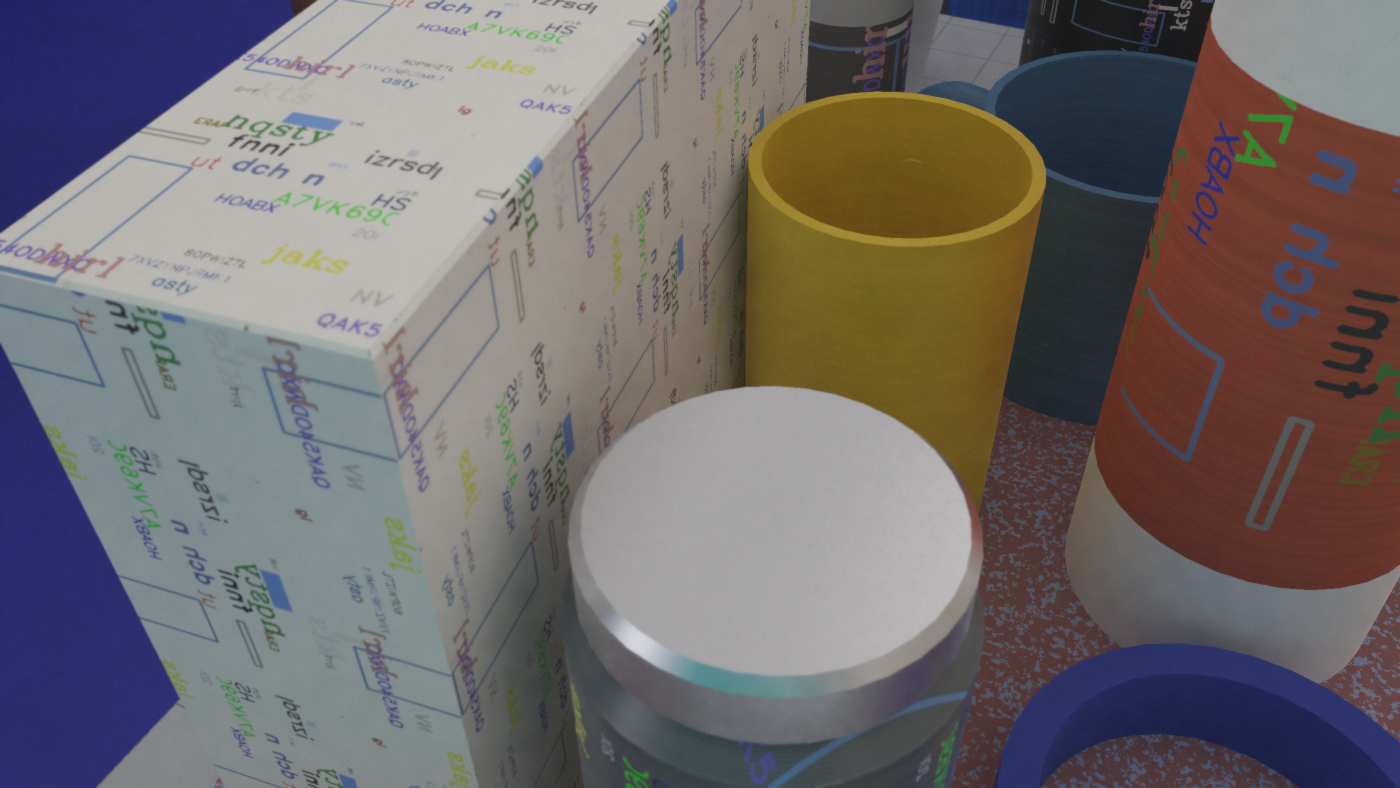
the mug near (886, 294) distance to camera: 26.3cm
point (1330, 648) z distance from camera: 28.8cm
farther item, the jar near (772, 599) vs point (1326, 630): point (1326, 630)
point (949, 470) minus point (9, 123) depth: -156.2cm
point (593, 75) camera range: 19.6cm
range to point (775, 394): 20.4cm
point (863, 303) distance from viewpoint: 26.6cm
